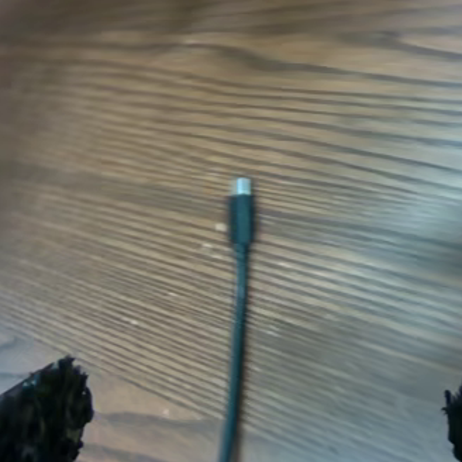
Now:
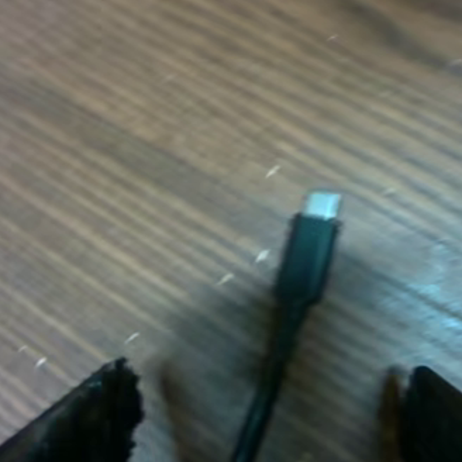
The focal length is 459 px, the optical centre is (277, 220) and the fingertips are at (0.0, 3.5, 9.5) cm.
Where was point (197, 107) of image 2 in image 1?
[163, 154]
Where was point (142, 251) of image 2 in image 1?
[161, 247]
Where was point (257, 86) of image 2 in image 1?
[189, 127]
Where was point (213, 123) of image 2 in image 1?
[173, 160]
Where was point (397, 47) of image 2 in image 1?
[259, 67]
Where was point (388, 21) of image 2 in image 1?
[250, 53]
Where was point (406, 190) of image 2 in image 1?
[286, 158]
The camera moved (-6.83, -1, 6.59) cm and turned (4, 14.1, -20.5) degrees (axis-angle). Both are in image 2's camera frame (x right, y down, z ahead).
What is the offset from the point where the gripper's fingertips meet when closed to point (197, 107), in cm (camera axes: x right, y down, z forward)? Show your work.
In image 1: (163, 154)
Lens distortion: small
Without the rotation = (163, 154) rotated by (-4, -14.1, 20.5) degrees = (66, 122)
Parallax in x = 66 - 197 = -131 px
Pixels from centre = 66 - 277 = -211 px
Depth = (focal length * move right - pixels from centre * move ahead) / parallax = (459 * (-6.83) - (-211) * 6.59) / (-131) = (-3134.97 - (-1390.49)) / (-131) = -1744.48 / (-131) = 13.3 cm
Right of the camera = (x - centre x) * depth / focal length = (197 - 277) * 13.3 / 459 = -2.3 cm
Down from the camera = (y - centre y) * depth / focal length = (107 - 220) * 13.3 / 459 = -3.3 cm
From the fingertips = (right, down, depth) - fingertips = (-2.3, -3.3, 13.3) - (0.0, 3.5, 9.5) = (-2.3, -6.8, 3.8) cm
Is that point where the fingertips would close? no
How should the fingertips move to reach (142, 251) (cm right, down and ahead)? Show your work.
In image 1: (161, 247)
Lens distortion: small
Without the rotation = (161, 247) rotated by (-4, -14.1, 20.5) degrees = (23, 215)
Parallax in x = 23 - 142 = -119 px
Pixels from centre = 23 - 277 = -254 px
Depth = (focal length * move right - pixels from centre * move ahead) / parallax = (459 * (-6.83) - (-254) * 6.59) / (-119) = (-3134.97 - (-1673.86)) / (-119) = -1461.11 / (-119) = 12.3 cm
Right of the camera = (x - centre x) * depth / focal length = (142 - 277) * 12.3 / 459 = -3.6 cm
Down from the camera = (y - centre y) * depth / focal length = (251 - 220) * 12.3 / 459 = 0.8 cm
From the fingertips = (right, down, depth) - fingertips = (-3.6, 0.8, 12.3) - (0.0, 3.5, 9.5) = (-3.6, -2.7, 2.8) cm
Is that point where the fingertips would close? no
